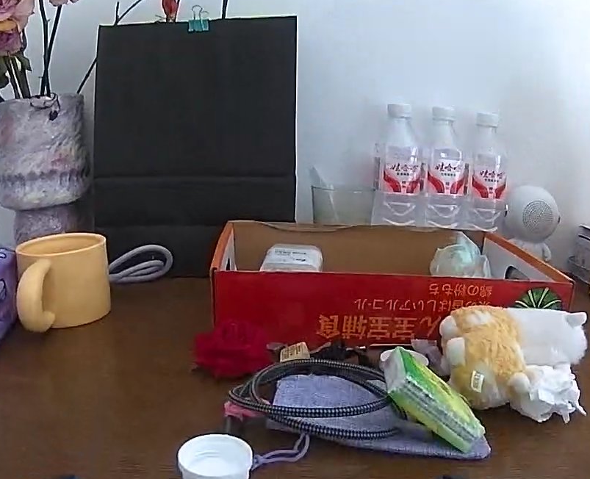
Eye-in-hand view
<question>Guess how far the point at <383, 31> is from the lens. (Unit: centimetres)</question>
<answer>About 74.5 cm</answer>
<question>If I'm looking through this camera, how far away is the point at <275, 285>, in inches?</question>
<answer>About 17.7 in</answer>
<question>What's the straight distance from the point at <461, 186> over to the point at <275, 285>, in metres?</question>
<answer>About 0.393 m</answer>
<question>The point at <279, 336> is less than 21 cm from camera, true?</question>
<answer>Nope</answer>
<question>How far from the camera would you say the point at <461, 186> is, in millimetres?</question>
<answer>About 734 mm</answer>
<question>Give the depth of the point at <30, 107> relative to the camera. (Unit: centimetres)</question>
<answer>About 63.5 cm</answer>
